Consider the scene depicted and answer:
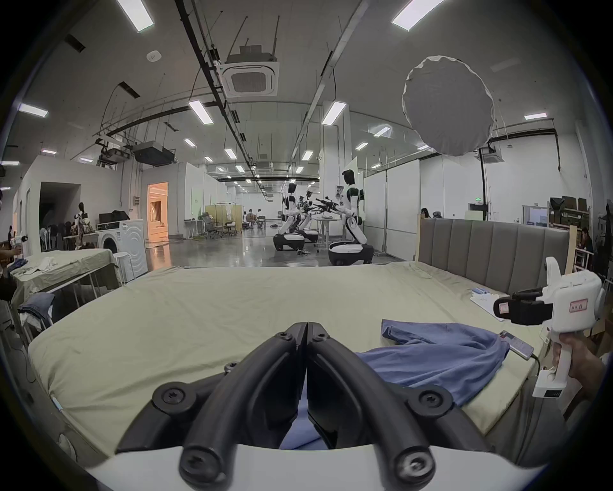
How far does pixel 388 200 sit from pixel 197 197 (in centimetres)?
741.9

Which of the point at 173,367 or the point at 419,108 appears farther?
the point at 419,108

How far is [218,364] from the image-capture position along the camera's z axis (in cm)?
31.7

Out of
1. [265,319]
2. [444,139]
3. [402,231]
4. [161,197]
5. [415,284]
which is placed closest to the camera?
[265,319]

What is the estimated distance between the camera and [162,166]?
5.461 m

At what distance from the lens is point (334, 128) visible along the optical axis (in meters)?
5.840

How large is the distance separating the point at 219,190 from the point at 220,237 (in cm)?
249.1

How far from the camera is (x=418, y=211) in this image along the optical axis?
2.527m

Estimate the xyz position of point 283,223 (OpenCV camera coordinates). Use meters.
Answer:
(-0.525, -0.519, 4.148)

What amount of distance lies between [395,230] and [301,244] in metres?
2.037

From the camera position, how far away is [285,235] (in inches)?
162.14

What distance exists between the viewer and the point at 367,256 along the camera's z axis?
9.009 ft

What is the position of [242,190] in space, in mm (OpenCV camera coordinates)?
(-2962, -2542, 7753)

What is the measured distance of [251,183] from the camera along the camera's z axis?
25.612 ft

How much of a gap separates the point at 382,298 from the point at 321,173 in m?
6.358

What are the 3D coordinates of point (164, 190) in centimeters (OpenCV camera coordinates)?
(-593.2, -232.1, 581.1)

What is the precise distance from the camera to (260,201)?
7.922 metres

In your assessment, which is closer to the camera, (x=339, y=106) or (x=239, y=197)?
(x=339, y=106)

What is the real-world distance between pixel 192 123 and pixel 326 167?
6.325 metres

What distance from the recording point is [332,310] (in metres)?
0.607

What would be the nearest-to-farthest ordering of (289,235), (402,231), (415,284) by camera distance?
(415,284) < (402,231) < (289,235)

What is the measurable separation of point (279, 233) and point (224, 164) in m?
5.943

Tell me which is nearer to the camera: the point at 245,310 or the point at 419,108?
the point at 245,310
